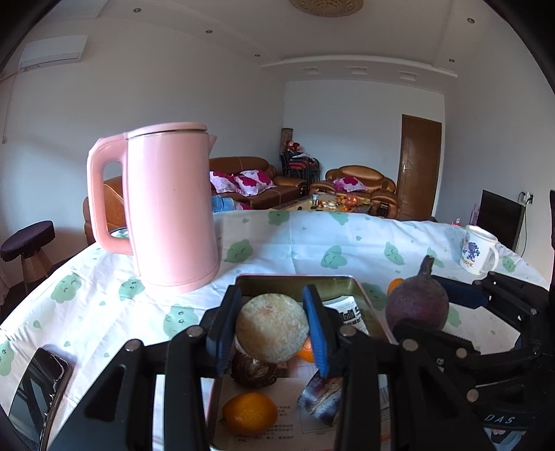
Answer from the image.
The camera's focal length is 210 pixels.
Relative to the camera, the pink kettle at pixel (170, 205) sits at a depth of 9.5 inches.
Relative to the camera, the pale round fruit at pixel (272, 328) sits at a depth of 3.7 inches.
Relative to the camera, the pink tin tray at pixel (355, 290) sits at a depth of 9.5 inches.
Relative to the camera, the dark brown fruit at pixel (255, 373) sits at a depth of 5.7 inches.
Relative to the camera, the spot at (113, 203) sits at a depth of 39.2 inches.
